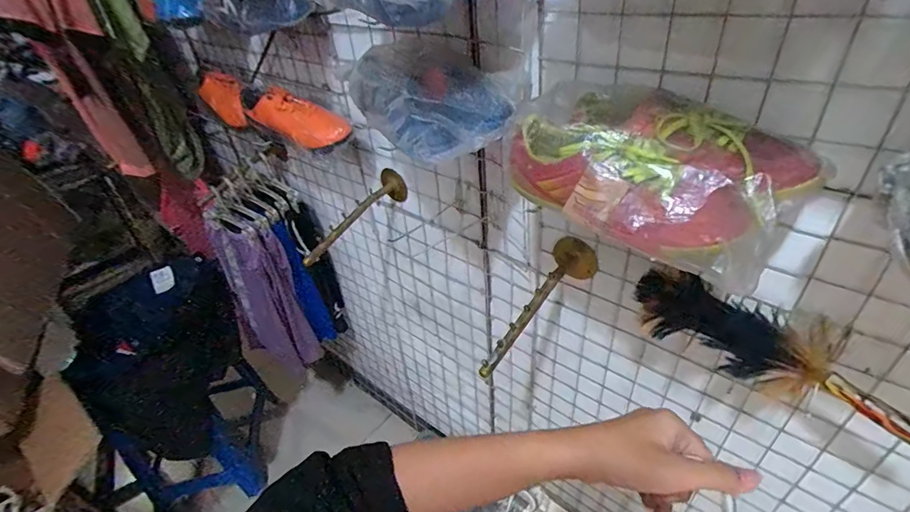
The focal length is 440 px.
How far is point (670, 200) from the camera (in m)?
0.360
